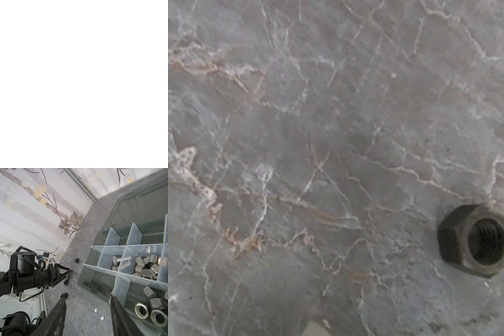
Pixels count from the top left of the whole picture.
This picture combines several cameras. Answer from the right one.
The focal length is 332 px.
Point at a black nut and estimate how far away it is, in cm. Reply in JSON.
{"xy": [474, 240], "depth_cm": 11.6}
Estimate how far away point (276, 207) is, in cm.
11.0
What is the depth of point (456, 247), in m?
0.109
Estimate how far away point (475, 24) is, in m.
0.126
